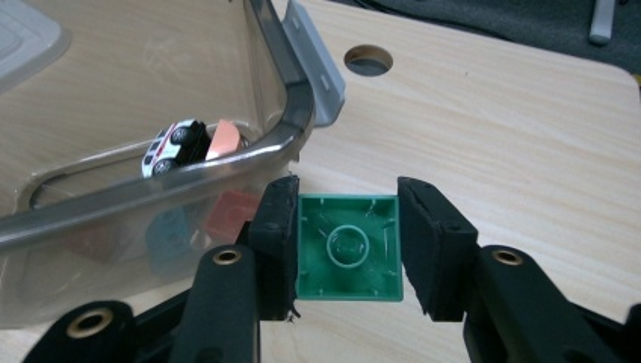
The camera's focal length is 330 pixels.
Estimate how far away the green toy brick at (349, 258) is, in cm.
9.5
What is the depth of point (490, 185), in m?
0.257
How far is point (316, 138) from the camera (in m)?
0.283
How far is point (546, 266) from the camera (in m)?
0.223
